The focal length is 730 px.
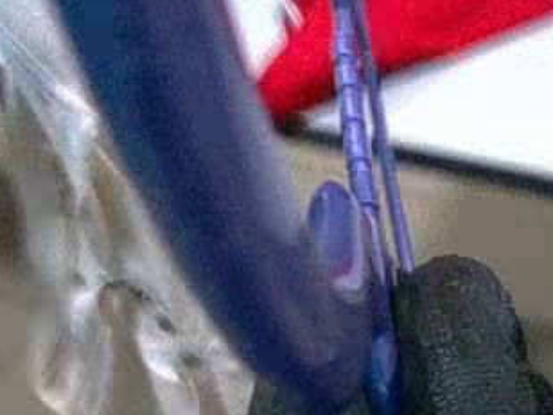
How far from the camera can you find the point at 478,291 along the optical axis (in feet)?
0.26

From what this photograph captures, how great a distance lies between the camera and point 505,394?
6.4 centimetres

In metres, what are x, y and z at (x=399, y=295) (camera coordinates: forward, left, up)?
(0.083, -0.014, -0.010)

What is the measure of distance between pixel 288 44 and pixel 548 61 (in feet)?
0.52

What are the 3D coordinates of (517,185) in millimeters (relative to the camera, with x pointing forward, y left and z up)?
(391, -133, 12)

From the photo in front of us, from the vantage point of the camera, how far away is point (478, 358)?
67 millimetres

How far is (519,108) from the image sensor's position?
411 mm

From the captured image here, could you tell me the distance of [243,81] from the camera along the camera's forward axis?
0.203ft

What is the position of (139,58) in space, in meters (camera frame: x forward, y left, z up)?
(0.053, 0.010, 0.010)

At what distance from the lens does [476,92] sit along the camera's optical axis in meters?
0.42

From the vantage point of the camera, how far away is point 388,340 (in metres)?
0.07

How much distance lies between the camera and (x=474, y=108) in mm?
416

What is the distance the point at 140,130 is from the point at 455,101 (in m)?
0.39

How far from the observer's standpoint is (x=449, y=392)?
0.06 metres

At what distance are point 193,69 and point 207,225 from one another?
13 millimetres
